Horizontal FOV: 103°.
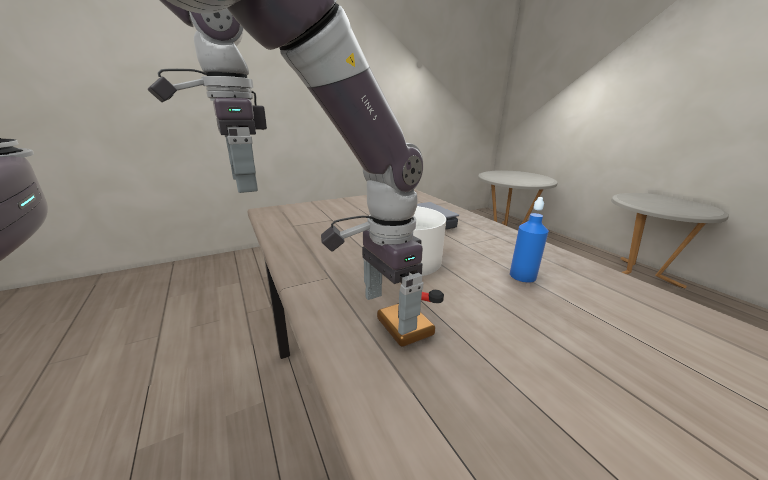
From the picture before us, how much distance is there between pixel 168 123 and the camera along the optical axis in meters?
2.164

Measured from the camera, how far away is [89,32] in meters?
1.835

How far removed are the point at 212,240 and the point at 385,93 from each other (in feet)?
6.599

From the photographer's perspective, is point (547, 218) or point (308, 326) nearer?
point (308, 326)

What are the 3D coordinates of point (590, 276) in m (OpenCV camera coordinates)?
(0.546, 0.096, 0.808)

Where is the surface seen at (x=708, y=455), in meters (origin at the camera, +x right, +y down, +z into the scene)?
(0.414, 0.275, 0.390)

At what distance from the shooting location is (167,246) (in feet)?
7.990

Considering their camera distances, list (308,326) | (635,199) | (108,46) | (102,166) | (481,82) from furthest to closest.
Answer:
(481,82) → (635,199) → (102,166) → (108,46) → (308,326)

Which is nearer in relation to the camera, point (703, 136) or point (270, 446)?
point (270, 446)

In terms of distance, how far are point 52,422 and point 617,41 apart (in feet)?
13.750

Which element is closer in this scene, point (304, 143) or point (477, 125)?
point (304, 143)

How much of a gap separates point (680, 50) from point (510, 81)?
4.862 feet

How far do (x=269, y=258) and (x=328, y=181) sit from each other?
6.886 feet

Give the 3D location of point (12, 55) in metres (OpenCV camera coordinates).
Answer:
(-2.101, -1.043, 1.729)

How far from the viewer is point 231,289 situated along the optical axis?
2.127 meters

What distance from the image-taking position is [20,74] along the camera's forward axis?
1767mm

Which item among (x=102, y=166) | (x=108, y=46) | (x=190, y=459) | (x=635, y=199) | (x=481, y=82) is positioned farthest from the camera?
(x=481, y=82)

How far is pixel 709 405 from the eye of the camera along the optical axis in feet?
1.498

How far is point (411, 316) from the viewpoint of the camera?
438 millimetres

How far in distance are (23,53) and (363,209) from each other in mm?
2225

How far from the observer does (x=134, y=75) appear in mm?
1994

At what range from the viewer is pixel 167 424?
122.4cm

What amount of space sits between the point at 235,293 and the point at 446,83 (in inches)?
107.90
